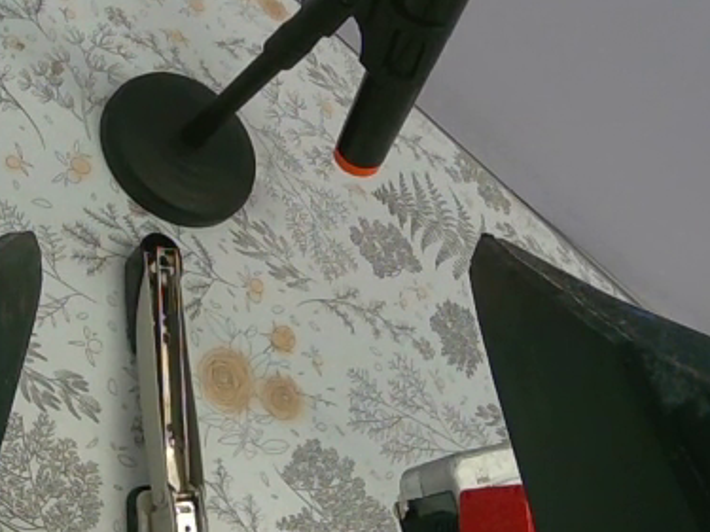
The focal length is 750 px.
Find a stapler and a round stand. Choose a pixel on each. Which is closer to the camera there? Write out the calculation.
Stapler: pixel (167, 517), depth: about 35.6 cm
Round stand: pixel (184, 186), depth: about 47.9 cm
Compare the depths: 35.6 < 47.9
Closer: stapler
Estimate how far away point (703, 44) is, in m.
0.623
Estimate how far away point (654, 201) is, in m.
0.735
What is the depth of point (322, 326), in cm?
51.1
